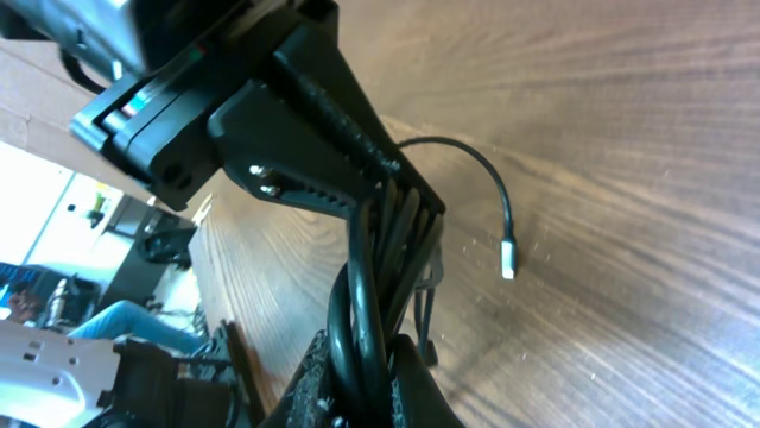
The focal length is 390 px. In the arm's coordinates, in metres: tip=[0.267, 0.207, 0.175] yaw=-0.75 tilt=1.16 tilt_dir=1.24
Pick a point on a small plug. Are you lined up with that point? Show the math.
Small plug: pixel (507, 244)
Going straight down, the gripper lands at: (606, 411)
Offset right in the image ≈ -0.034 m
Offset up in the image ≈ 0.112 m
Image right, in the arm's axes = (cos(yaw), sin(yaw)) = (cos(-0.75), sin(-0.75)) = (0.732, -0.682)
Image up, in the arm's axes = (-sin(yaw), cos(yaw)) = (0.682, 0.732)
Move = offset right · image right + offset up · image up = -0.034 · (0.732, -0.682) + 0.112 · (0.682, 0.732) = (0.051, 0.105) m
Goal = tip + move = (0.267, 0.207) + (0.051, 0.105) = (0.318, 0.312) m
Distance to move = √(0.051² + 0.105²) = 0.117 m
Lined up (within 0.02 m)? 0.117 ≥ 0.02, so no
